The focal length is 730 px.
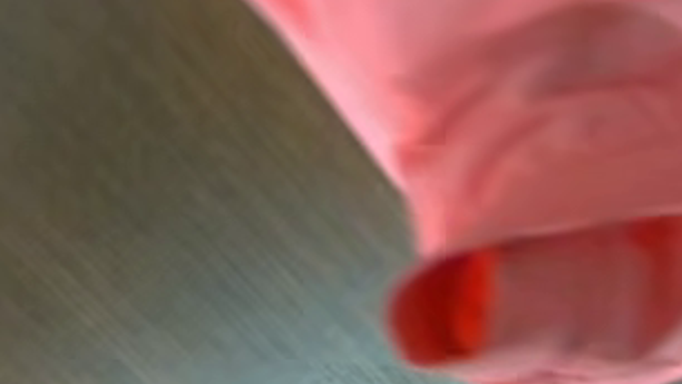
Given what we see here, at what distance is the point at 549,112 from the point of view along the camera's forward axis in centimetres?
14.2

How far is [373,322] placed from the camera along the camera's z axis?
0.193 m

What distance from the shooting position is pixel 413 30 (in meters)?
0.147

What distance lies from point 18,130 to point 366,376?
110 millimetres

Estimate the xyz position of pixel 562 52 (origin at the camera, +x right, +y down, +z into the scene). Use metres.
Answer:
(0.044, -0.028, 0.139)

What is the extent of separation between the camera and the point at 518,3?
0.453 feet

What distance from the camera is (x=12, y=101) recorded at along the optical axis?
0.191 metres

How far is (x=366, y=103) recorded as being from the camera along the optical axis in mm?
163

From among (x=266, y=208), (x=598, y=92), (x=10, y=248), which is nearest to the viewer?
(x=598, y=92)

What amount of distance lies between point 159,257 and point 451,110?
3.62 inches

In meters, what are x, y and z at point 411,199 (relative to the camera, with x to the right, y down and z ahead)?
(0.017, 0.002, 0.173)

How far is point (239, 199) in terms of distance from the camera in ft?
0.617

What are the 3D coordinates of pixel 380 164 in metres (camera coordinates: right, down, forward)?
(0.010, -0.007, 0.174)

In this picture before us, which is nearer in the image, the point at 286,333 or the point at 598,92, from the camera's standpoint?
the point at 598,92

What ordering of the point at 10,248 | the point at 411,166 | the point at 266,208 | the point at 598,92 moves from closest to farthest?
the point at 598,92, the point at 411,166, the point at 266,208, the point at 10,248

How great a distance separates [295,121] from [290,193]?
0.062 feet

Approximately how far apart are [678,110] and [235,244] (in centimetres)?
11.4

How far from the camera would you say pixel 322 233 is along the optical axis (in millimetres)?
187

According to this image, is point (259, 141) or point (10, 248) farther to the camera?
point (10, 248)

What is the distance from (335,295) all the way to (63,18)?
0.094m

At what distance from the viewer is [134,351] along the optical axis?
21.4 cm

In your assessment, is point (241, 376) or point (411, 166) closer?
point (411, 166)

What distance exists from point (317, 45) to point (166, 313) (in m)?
0.090
